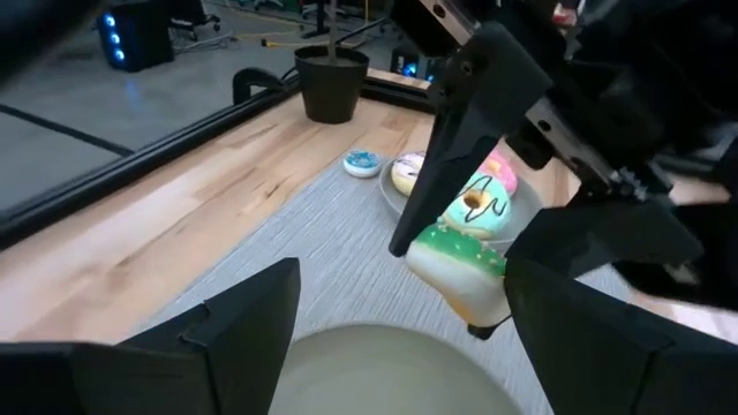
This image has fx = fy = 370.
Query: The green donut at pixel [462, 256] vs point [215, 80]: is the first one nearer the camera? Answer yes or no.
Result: yes
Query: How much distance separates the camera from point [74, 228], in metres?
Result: Roughly 0.36 metres.
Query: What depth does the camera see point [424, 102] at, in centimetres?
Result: It's 69 centimetres away.
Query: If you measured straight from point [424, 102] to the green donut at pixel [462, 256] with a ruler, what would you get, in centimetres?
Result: That's roughly 62 centimetres.
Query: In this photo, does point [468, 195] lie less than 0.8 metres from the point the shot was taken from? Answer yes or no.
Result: yes
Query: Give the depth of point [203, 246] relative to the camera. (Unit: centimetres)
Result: It's about 36 centimetres away.
